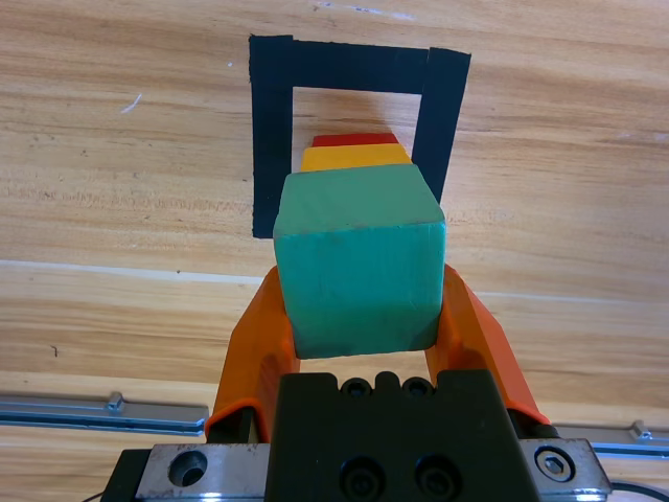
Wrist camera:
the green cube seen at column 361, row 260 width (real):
4.0 cm
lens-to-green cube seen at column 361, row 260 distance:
10.0 cm
